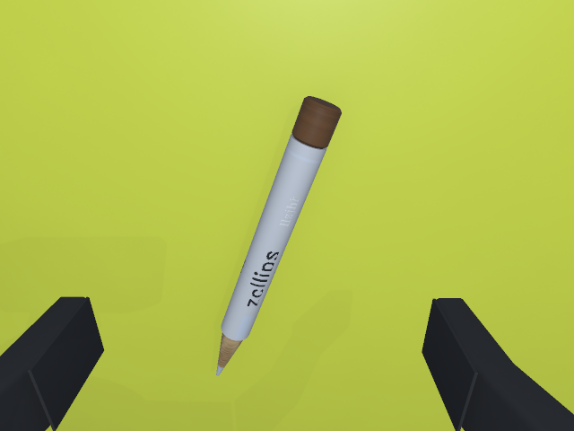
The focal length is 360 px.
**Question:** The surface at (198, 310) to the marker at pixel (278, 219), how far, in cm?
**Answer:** Approx. 7.1 centimetres

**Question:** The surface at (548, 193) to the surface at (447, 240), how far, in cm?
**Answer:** Approx. 4.0 centimetres

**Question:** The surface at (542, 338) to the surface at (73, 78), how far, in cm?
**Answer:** Approx. 22.9 centimetres

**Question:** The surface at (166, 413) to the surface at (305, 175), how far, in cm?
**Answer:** Approx. 17.2 centimetres

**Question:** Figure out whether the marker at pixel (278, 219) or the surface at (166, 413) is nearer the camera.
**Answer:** The marker at pixel (278, 219)

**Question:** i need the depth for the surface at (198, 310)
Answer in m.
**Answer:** Approx. 0.176 metres

